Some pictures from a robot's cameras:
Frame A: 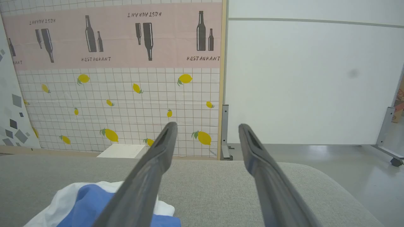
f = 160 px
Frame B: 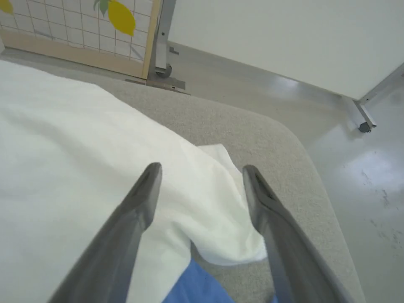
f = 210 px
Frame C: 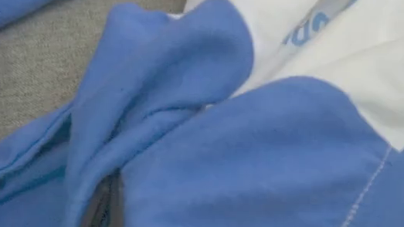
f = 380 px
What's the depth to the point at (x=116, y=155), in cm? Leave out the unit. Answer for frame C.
10

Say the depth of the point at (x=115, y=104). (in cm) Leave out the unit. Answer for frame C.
11

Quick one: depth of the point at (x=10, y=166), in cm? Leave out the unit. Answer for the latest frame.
11

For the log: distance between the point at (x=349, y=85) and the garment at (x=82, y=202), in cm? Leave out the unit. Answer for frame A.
135

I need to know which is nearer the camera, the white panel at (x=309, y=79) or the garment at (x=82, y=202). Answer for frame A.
garment

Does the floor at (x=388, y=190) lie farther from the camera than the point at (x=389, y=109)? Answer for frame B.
No.

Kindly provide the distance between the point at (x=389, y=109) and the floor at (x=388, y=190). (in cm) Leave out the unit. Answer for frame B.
74

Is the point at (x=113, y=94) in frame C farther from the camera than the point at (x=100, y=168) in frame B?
No.

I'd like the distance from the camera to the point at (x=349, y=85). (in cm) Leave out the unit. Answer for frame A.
96

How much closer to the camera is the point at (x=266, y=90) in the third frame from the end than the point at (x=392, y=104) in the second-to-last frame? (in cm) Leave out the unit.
39

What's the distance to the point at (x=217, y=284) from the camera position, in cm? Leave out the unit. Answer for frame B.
17

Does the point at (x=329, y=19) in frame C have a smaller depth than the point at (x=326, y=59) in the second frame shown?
Yes.

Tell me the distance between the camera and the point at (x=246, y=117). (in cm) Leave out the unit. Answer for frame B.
32

